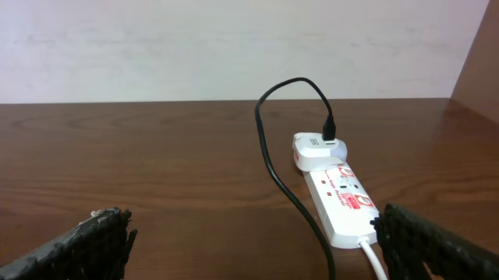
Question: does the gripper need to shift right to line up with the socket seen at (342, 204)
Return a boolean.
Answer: True

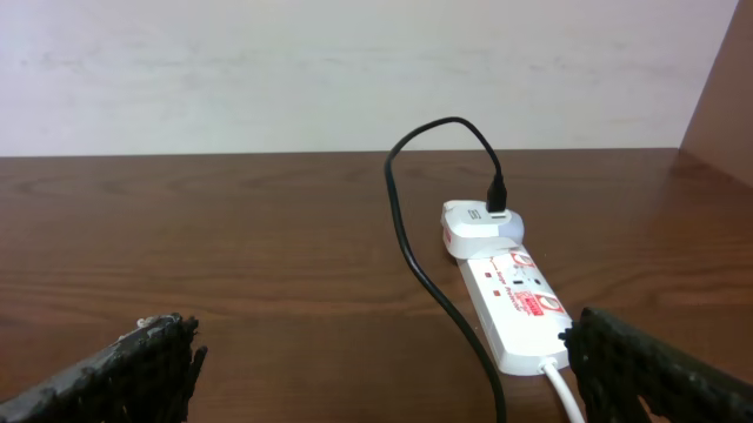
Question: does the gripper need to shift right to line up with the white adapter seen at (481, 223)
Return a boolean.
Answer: True

